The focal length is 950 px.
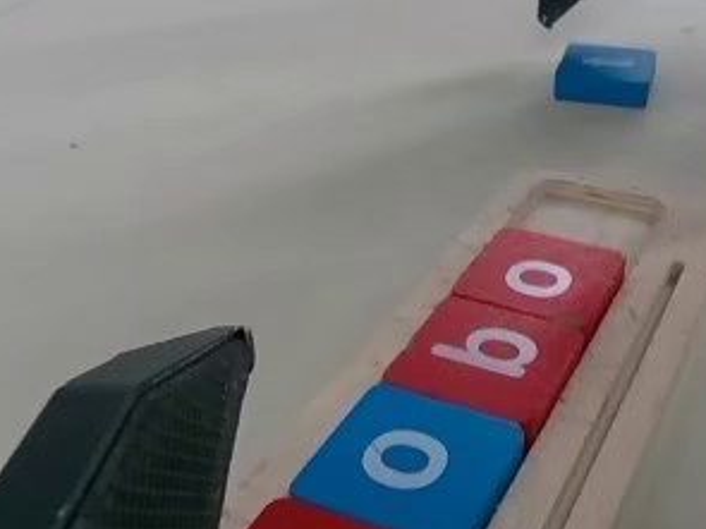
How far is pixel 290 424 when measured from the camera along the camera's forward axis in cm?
19.2

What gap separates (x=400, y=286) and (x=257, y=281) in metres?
0.037

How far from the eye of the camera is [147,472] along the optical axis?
0.248 ft

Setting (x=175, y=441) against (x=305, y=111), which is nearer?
(x=175, y=441)

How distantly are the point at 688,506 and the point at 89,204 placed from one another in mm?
195

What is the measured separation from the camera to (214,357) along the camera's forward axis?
3.75 inches

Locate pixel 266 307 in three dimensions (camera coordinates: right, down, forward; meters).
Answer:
(-0.021, 0.011, 0.246)

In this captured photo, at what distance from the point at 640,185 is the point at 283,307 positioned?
11.9 centimetres

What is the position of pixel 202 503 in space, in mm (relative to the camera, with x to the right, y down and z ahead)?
(-14, 22, 89)

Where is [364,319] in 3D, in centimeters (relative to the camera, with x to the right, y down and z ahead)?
(0.3, 1.4, 24.0)

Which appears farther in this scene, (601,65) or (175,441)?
(601,65)

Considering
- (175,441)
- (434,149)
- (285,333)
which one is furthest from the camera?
(434,149)

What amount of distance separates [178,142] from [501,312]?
5.97 inches

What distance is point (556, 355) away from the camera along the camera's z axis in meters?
0.201

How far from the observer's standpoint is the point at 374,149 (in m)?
0.315

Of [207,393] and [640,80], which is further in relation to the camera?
[640,80]

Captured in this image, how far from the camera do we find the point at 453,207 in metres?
0.282

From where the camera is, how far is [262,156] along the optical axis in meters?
0.313

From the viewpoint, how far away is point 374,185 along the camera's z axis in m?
0.295

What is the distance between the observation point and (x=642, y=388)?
202 millimetres

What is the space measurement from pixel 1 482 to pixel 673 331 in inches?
7.02

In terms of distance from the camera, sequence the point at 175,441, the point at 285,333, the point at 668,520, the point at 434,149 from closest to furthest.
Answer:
the point at 175,441 < the point at 668,520 < the point at 285,333 < the point at 434,149

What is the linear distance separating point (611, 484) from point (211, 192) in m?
0.163
